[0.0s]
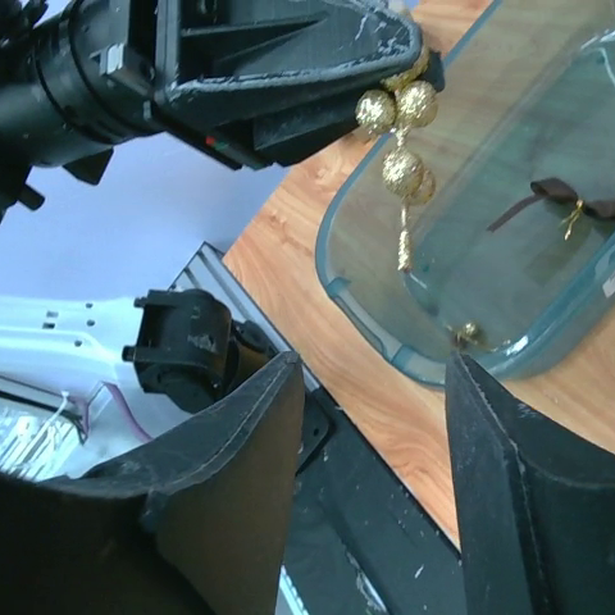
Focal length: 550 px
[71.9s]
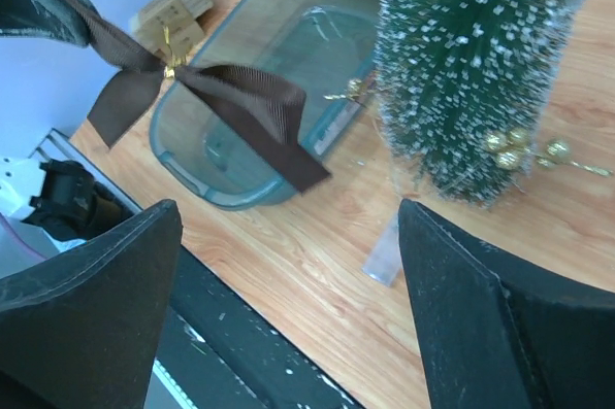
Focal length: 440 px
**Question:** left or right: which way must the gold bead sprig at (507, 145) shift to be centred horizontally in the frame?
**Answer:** left

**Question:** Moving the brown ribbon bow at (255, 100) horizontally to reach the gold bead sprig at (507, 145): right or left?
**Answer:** right

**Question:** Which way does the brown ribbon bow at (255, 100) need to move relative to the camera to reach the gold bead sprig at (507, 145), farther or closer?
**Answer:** farther

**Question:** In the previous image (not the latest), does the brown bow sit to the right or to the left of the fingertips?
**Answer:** right

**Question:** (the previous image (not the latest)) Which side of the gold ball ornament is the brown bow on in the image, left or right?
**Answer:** right

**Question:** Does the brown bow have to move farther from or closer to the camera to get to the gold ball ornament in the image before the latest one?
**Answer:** closer

